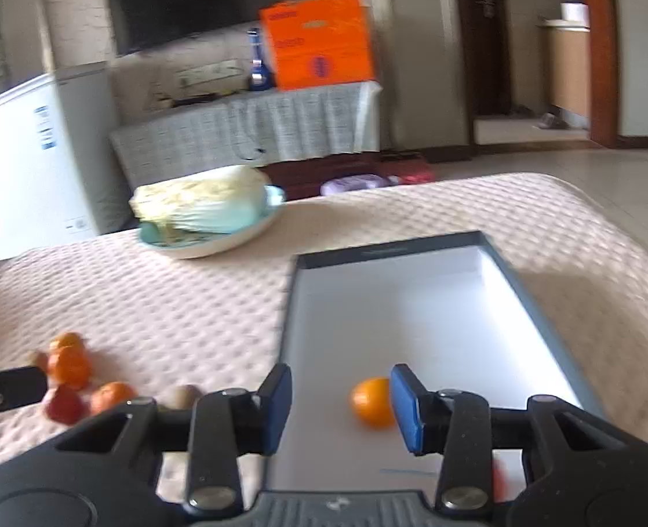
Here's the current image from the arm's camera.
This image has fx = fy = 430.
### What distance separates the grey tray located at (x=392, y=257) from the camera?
38.1 centimeters

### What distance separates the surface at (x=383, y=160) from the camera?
208.1 centimeters

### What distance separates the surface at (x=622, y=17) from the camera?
173.6 centimeters

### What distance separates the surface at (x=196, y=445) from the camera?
6.9 centimeters

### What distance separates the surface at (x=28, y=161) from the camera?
159.7 centimeters

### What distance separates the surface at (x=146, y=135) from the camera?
179.2 centimeters

